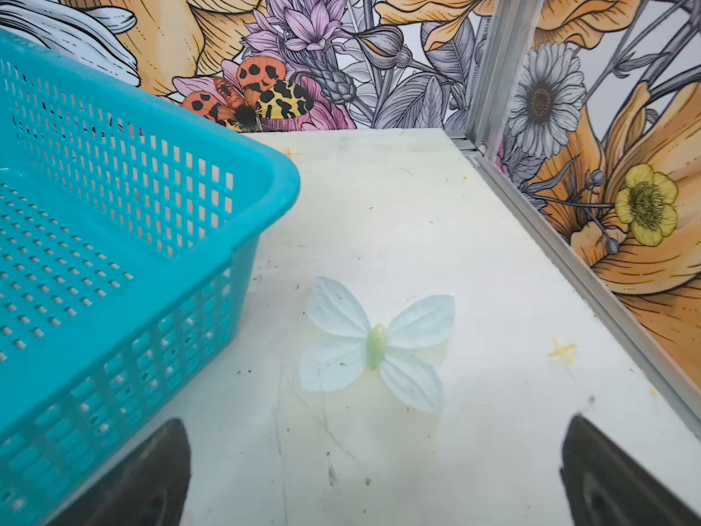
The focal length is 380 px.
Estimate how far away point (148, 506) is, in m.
0.076
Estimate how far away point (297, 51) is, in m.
0.423
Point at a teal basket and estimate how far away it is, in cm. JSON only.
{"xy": [59, 214], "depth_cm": 29.1}
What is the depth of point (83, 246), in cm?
27.0
